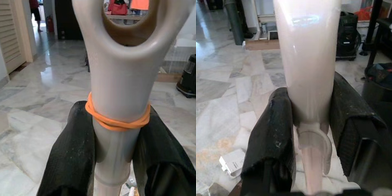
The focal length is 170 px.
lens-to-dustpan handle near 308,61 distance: 64 millimetres.
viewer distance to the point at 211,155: 951 millimetres.
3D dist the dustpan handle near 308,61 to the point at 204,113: 1322 millimetres.
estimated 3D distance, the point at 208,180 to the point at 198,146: 246 millimetres.
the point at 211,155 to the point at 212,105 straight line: 440 millimetres.
